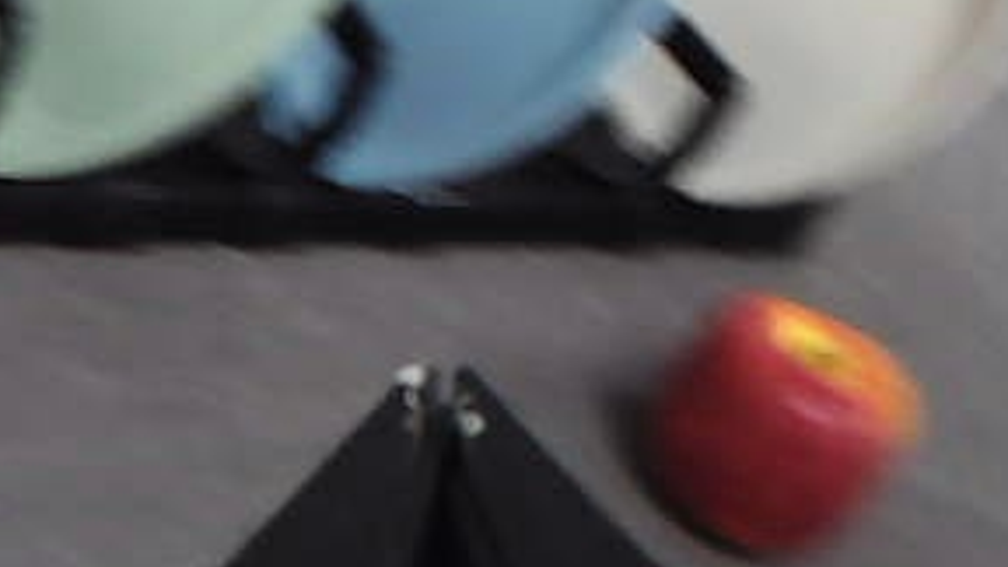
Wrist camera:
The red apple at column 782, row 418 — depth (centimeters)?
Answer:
45.8 centimeters
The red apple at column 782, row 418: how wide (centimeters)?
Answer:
6.4 centimeters
